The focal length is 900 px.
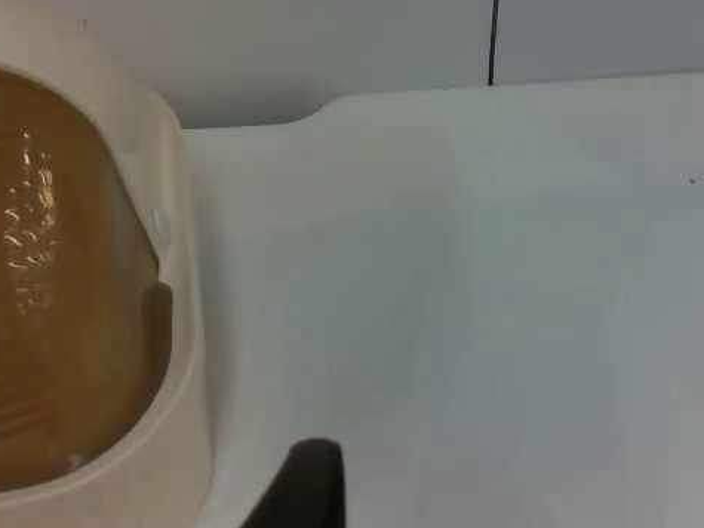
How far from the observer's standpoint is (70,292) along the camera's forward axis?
37.1 centimetres

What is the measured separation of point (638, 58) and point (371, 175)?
0.227m

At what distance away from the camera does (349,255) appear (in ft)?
1.996

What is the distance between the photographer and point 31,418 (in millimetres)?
364

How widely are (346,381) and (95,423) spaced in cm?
19.9

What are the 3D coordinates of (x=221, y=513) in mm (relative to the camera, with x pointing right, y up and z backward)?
(-71, -137, -501)

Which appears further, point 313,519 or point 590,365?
point 590,365

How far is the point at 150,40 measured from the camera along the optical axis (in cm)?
66.0

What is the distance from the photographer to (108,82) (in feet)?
1.346

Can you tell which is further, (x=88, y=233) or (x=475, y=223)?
(x=475, y=223)

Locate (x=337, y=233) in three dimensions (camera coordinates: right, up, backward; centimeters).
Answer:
(-1.0, 2.1, -62.1)

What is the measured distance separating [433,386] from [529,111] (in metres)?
0.254

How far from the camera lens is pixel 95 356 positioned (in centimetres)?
37.7

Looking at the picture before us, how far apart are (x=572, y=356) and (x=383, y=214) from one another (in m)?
0.167

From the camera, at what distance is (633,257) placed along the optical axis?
0.591 meters

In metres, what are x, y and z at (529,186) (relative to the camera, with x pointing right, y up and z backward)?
(0.126, 0.055, -0.638)

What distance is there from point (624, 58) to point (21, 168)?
1.580ft

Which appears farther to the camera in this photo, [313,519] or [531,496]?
[531,496]

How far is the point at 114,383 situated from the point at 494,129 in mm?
388

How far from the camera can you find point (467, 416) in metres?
0.527

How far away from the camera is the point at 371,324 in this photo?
1.877 feet

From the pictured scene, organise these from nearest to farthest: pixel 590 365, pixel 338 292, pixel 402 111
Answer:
pixel 590 365 < pixel 338 292 < pixel 402 111

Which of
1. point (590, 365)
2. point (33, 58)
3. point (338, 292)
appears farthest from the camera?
point (338, 292)
